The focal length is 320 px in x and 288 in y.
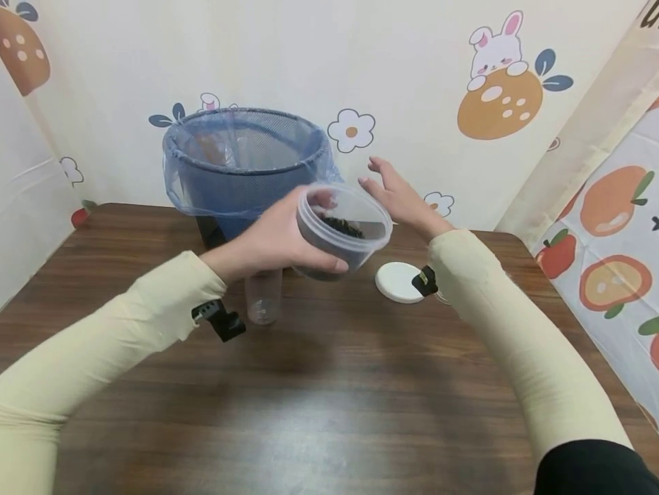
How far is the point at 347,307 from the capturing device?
1.891 ft

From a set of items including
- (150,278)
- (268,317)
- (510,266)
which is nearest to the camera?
(150,278)

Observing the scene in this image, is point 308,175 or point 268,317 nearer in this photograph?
point 308,175

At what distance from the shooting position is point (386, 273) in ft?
2.068

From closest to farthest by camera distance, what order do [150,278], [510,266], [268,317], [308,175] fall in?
1. [150,278]
2. [308,175]
3. [268,317]
4. [510,266]

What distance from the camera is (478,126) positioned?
1.992 ft

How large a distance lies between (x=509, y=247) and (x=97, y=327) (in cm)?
81.3

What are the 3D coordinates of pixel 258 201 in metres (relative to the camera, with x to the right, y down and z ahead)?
(-0.102, -0.074, 0.448)

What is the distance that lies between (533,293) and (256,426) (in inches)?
22.95

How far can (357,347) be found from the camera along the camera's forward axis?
51.2 centimetres

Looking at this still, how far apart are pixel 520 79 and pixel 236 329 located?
0.613 m

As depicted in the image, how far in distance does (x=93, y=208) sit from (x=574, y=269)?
100.5cm

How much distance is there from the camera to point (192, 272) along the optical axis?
26.7 cm

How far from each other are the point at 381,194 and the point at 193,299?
0.272 metres

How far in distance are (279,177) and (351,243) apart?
18.1 cm

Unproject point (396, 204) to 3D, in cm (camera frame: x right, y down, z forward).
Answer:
(8.5, -6.0, 41.2)

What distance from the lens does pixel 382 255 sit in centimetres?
69.4

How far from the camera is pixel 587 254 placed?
62.9cm

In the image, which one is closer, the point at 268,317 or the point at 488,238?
the point at 268,317

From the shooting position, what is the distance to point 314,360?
48.3cm

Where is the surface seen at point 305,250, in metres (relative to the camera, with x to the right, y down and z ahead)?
(-0.023, 0.003, 0.293)

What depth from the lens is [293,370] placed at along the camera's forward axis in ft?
1.534

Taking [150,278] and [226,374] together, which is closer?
[150,278]
